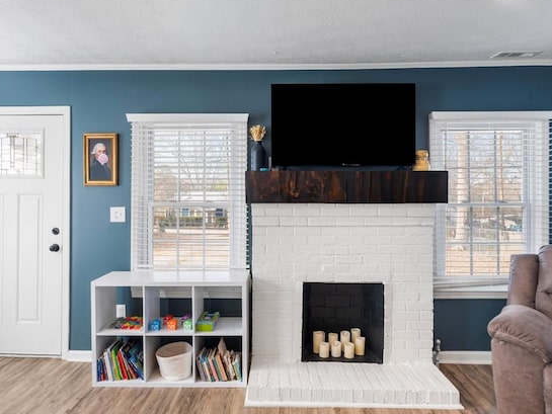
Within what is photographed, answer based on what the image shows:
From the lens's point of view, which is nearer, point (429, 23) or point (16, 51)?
point (429, 23)

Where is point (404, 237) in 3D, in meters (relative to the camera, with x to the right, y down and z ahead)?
(0.93, 0.22, 2.64)

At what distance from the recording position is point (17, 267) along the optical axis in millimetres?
2925

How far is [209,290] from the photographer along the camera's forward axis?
112 inches

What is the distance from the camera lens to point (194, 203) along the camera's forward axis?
2905mm

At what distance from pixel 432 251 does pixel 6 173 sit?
11.2 ft

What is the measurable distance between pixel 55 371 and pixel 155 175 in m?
1.64

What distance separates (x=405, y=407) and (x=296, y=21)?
2.44 metres

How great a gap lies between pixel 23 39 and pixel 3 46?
0.23 meters

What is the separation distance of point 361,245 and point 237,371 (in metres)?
1.24

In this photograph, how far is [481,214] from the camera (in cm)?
291

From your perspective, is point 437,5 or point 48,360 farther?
point 48,360

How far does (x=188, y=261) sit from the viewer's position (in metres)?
2.91

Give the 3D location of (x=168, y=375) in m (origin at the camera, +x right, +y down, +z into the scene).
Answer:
(-0.74, 1.16, 2.51)

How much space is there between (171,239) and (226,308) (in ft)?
2.31

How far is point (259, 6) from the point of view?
202 cm

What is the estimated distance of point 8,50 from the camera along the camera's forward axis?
2608 millimetres

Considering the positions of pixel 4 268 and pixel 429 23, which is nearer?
pixel 429 23

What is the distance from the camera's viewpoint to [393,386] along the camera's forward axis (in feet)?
7.56

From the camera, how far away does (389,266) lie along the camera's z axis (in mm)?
2642

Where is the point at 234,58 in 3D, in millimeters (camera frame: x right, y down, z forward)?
(-313, -1121, 2750)
